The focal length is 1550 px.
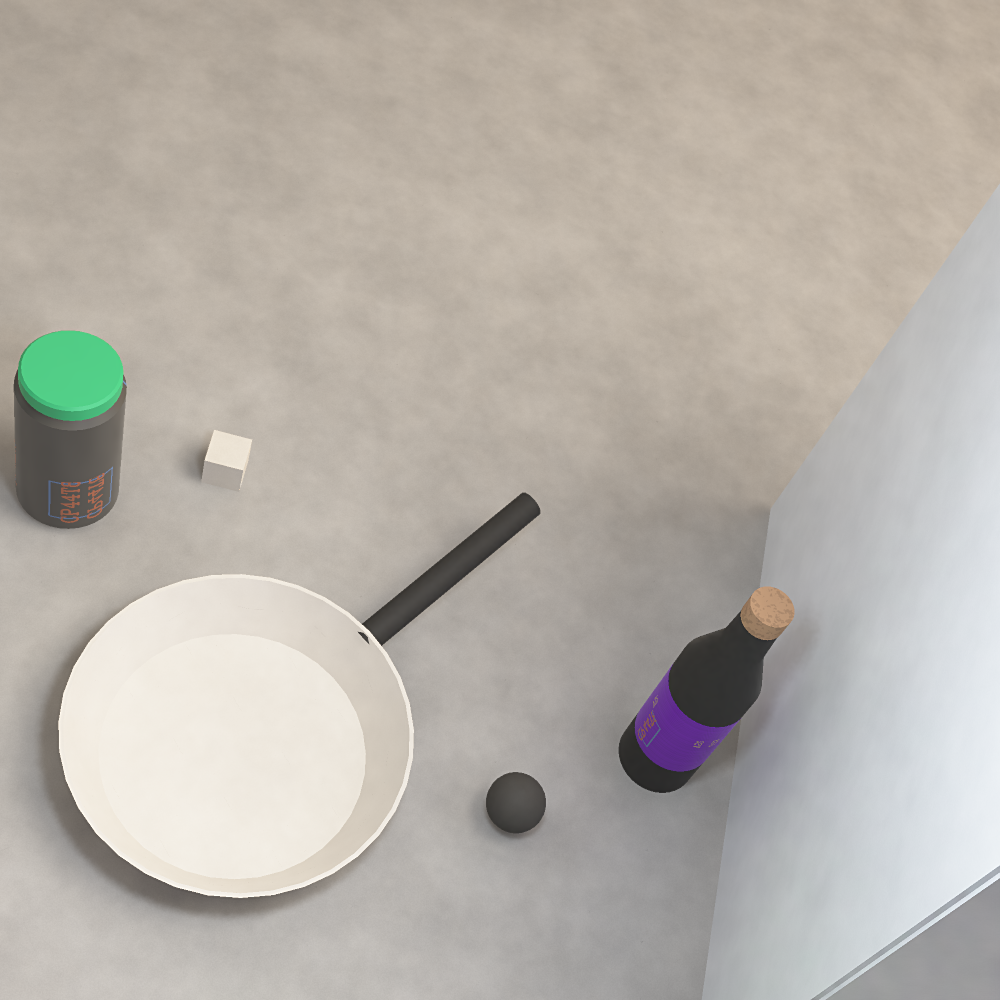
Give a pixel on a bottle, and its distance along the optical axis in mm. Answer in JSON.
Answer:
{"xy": [703, 695], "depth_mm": 1045}

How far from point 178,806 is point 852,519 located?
508mm

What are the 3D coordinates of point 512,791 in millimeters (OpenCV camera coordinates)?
(9, 204, 1085)

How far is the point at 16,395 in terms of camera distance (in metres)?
1.057

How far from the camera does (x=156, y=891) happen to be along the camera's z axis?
1.029 metres

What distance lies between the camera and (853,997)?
85.8 centimetres

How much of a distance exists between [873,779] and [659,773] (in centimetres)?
26.2

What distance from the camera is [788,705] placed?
1.102 m

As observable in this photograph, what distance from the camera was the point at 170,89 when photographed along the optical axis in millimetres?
1438

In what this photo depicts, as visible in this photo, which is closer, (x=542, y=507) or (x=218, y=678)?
(x=218, y=678)

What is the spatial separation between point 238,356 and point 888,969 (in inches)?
28.71

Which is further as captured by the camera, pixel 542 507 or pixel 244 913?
pixel 542 507

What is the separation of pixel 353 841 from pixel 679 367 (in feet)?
1.840

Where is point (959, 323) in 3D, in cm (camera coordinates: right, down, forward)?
(29.8, -11.4, 100.7)

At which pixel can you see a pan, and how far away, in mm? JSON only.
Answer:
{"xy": [249, 725], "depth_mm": 1105}

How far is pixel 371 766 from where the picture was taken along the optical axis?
3.622 ft

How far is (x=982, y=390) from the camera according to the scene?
926 millimetres

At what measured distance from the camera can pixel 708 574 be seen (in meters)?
1.282

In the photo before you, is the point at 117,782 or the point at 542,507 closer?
the point at 117,782
